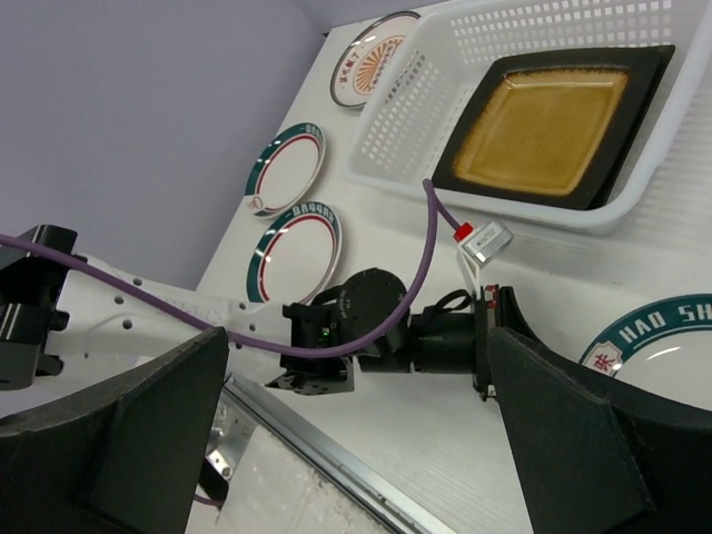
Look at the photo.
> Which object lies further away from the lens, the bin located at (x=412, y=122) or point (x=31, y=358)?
The bin located at (x=412, y=122)
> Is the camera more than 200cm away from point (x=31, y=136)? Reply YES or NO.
NO
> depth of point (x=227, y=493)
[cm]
58.8cm
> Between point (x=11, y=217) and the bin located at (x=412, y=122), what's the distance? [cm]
63.1cm
